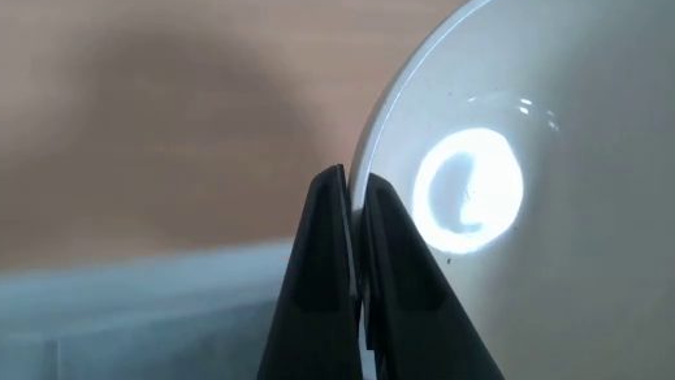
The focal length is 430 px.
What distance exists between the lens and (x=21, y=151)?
202mm

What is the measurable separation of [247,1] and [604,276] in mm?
268

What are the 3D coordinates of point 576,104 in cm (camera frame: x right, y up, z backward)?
(8.5, 3.0, -15.6)

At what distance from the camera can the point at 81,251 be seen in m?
0.194

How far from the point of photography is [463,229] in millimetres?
165

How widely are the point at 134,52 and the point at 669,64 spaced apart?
25.3cm

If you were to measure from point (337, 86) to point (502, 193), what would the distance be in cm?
16.2

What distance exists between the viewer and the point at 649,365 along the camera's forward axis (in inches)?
5.54

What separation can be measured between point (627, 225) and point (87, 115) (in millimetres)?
253

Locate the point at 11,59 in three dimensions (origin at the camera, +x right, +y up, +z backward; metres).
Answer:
(-0.173, 0.069, -0.218)

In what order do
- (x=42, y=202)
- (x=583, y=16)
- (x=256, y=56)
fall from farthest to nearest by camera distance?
(x=256, y=56) → (x=42, y=202) → (x=583, y=16)

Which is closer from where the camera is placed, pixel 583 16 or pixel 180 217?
pixel 583 16

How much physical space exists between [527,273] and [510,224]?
2.0cm

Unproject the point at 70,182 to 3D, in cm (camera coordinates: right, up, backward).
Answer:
(-13.2, 0.4, -20.5)

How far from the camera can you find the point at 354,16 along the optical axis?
333mm

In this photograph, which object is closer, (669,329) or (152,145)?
(669,329)

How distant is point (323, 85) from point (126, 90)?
12.3cm

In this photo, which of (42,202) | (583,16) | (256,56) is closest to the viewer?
(583,16)

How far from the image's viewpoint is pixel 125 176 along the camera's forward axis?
21.6 centimetres

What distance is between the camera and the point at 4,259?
0.594 ft

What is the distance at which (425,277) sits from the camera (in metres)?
0.082

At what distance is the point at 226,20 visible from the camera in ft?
0.932

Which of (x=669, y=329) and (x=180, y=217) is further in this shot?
(x=180, y=217)
